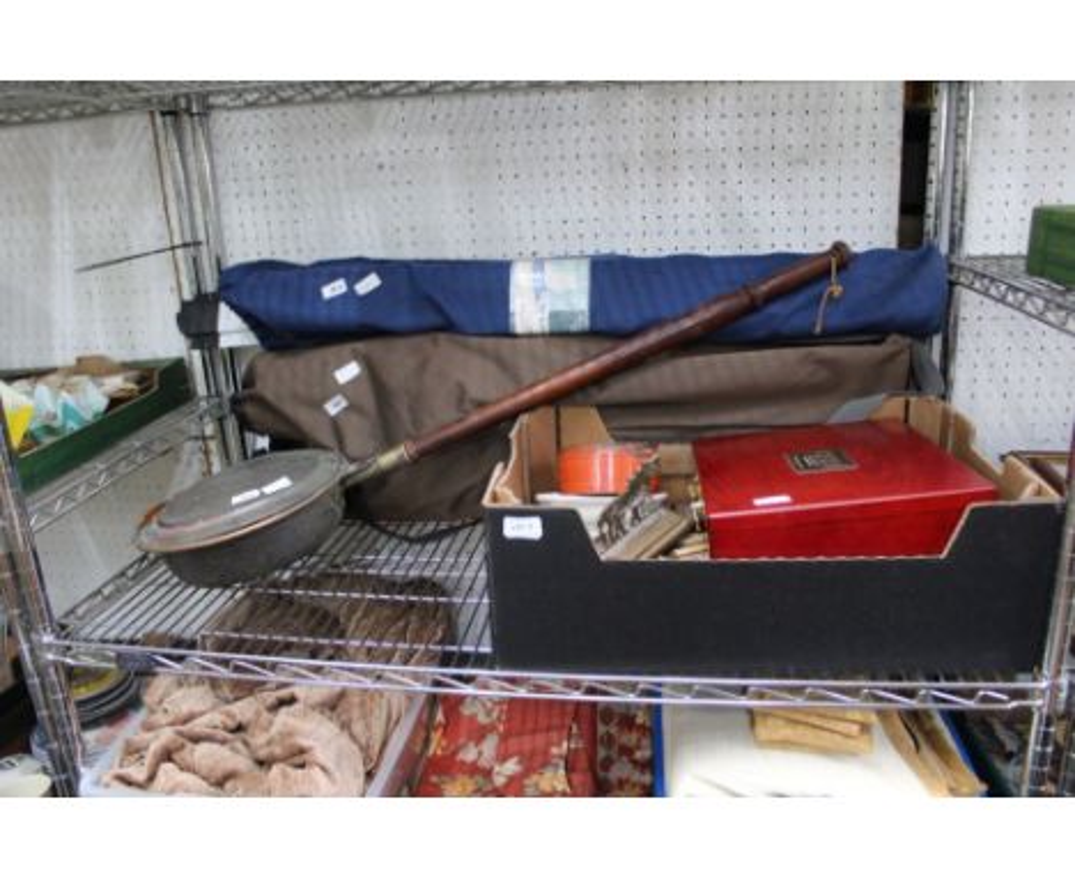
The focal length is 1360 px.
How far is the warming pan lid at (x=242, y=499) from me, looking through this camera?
about 135.7cm

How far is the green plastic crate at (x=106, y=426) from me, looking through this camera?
about 151.0cm

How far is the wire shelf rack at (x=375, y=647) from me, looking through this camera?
about 140.7cm

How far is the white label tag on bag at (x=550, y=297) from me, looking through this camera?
about 148.1cm

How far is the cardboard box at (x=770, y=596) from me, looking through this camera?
about 120.1cm

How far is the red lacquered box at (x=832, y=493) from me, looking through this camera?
about 123.6cm

